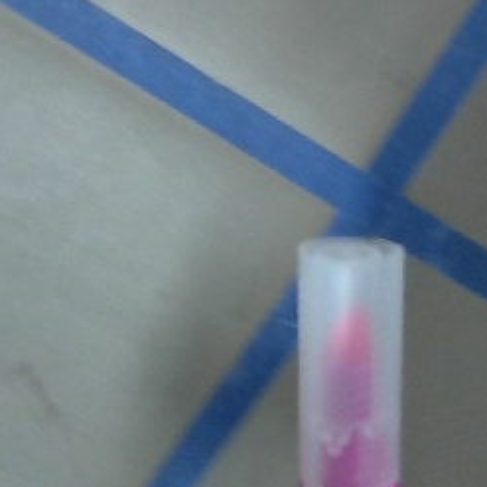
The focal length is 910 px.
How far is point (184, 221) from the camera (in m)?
0.204
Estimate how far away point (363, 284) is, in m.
0.132
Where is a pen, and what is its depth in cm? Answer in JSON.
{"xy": [349, 275], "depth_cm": 13.2}
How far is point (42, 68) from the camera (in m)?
0.197
